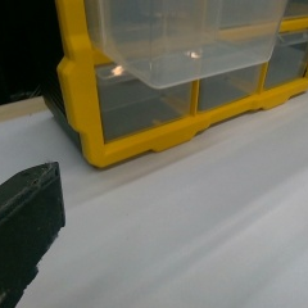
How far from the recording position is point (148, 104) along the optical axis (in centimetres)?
29.6

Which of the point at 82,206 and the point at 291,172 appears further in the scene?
the point at 291,172

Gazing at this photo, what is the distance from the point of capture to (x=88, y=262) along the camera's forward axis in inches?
8.29

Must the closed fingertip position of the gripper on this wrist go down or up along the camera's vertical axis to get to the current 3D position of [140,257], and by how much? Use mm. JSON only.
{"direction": "down", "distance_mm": 71}

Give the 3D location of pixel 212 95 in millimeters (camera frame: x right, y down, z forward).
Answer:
(73, -72, 341)

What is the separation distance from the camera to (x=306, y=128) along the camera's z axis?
14.35 inches

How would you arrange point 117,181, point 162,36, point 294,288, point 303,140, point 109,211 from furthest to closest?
point 303,140 → point 117,181 → point 109,211 → point 294,288 → point 162,36

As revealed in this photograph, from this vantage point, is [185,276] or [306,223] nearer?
[185,276]

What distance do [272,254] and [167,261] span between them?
83 mm

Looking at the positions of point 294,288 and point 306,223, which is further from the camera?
point 306,223

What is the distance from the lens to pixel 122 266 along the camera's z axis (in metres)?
0.21

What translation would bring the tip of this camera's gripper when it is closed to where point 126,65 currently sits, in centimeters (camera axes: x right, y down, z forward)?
(-3.6, -6.6, 7.5)

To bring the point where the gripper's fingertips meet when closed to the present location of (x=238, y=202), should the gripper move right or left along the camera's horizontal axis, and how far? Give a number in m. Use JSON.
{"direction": "right", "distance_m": 0.061}

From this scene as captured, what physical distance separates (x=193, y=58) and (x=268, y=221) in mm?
156

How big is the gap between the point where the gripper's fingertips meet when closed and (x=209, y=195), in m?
0.16

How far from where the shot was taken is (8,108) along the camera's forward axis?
0.41m

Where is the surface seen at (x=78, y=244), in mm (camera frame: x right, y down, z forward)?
(-59, 71, 224)

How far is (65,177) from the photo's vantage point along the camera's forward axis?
0.938 feet

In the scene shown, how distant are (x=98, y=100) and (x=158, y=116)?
87 millimetres

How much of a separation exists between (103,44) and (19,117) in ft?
0.77

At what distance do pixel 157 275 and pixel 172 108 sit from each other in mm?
183

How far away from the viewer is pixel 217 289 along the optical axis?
192 millimetres

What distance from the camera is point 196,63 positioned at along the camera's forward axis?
7.02 inches

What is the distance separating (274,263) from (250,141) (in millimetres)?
167

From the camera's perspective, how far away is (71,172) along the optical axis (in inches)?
11.53

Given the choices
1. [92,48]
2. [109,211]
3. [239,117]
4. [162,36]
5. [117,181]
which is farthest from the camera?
[239,117]

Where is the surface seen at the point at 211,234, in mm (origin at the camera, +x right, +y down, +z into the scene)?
(48, 67, 229)
